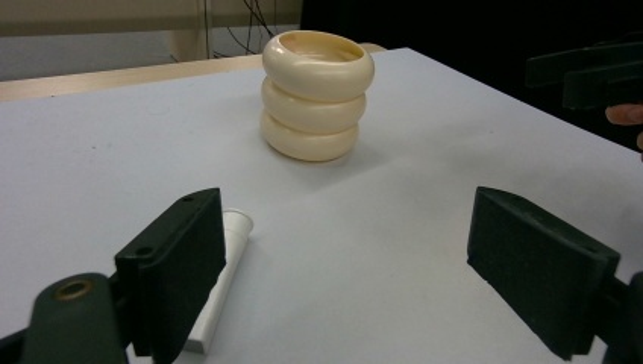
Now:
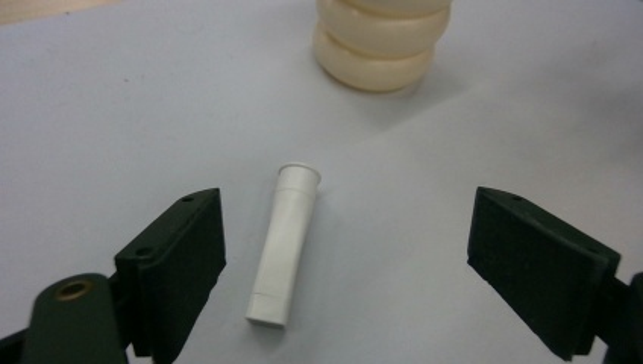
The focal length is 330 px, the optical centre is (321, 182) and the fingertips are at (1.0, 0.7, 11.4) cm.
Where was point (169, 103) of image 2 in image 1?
[129, 166]
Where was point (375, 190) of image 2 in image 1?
[304, 237]
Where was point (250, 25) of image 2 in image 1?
[210, 110]
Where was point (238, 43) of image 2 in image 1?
[198, 123]
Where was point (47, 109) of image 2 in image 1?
[14, 168]
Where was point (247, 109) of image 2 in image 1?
[199, 173]
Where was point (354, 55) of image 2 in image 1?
[293, 132]
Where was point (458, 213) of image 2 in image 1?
[378, 255]
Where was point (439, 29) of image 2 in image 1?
[358, 112]
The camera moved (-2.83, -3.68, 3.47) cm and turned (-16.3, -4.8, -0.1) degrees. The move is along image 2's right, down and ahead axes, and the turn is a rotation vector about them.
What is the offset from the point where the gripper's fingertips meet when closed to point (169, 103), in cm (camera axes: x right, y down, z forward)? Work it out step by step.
Match in image 1: (129, 166)
Lens distortion: small
With the camera's turn undone = (129, 166) rotated by (16.3, 4.8, 0.1) degrees = (155, 71)
Disparity in y = 71 − 103 = -32 px
Pixels from centre = 71 − 182 = -111 px
Depth = (focal length × move down − pixels from centre × move ahead) / disparity = (330 × (-3.68) − (-111) × 3.47) / (-32) = (-1214.4 − (-385.17)) / (-32) = -829.23 / (-32) = 25.9 cm
Right of the camera = (x − centre x) × depth / focal length = (169 − 321) × 25.9 / 330 = -11.9 cm
Down from the camera = (y − centre y) × depth / focal length = (103 − 182) × 25.9 / 330 = -6.2 cm
Offset = (right, down, depth) − fingertips = (-11.9, -6.2, 25.9) − (1.0, 0.7, 11.4) = (-12.9, -6.9, 14.5) cm
If I closed now, would that point be between the fingertips? no
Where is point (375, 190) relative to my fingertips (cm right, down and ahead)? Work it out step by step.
Match in image 1: (304, 237)
Lens distortion: small
With the camera's turn undone = (304, 237) rotated by (16.3, 4.8, 0.1) degrees = (332, 142)
Disparity in y = 142 − 190 = -48 px
Pixels from centre = 142 − 182 = -40 px
Depth = (focal length × move down − pixels from centre × move ahead) / disparity = (330 × (-3.68) − (-40) × 3.47) / (-48) = (-1214.4 − (-138.8)) / (-48) = -1075.6 / (-48) = 22.4 cm
Right of the camera = (x − centre x) × depth / focal length = (375 − 321) × 22.4 / 330 = 3.7 cm
Down from the camera = (y − centre y) × depth / focal length = (190 − 182) × 22.4 / 330 = 0.5 cm
Offset = (right, down, depth) − fingertips = (3.7, 0.5, 22.4) − (1.0, 0.7, 11.4) = (2.7, -0.2, 11.0) cm
If I closed now, would that point be between the fingertips? no
